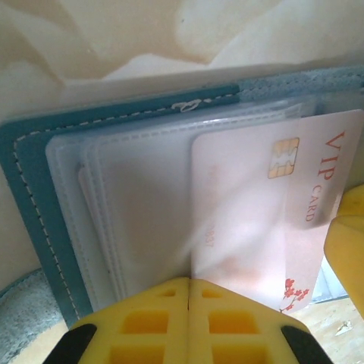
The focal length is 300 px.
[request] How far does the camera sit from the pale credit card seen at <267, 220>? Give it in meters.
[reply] 0.090 m
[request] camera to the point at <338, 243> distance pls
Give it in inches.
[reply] 3.6 in
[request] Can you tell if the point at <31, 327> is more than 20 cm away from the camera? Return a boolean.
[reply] false
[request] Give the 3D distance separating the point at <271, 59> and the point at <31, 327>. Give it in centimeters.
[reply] 10.0 cm
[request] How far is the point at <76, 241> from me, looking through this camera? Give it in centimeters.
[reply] 7.4 cm
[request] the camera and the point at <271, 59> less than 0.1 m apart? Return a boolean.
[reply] true
